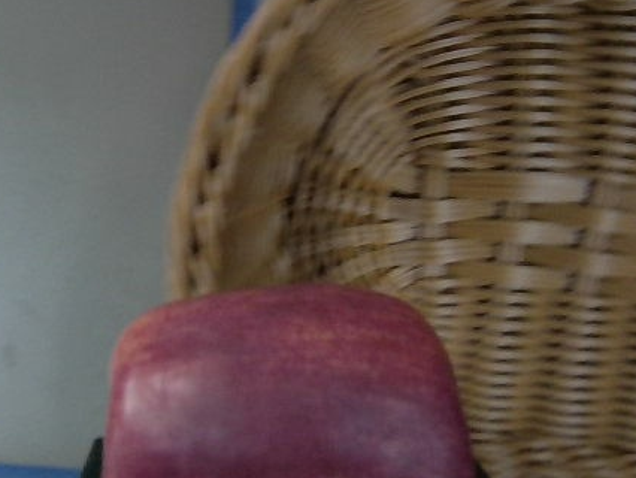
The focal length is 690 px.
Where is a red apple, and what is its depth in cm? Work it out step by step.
Position in the image: (287, 438)
Edge pixels: (106, 430), (465, 430)
Span in pixels = 465 − 106 = 359 px
Physical span ≈ 7.4 cm
Distance = focal length × physical span / span in pixels = 690 × 7.4 / 359 = 14.2 cm
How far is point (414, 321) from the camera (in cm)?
15.9
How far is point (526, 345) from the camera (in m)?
0.27
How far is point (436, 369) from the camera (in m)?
0.15
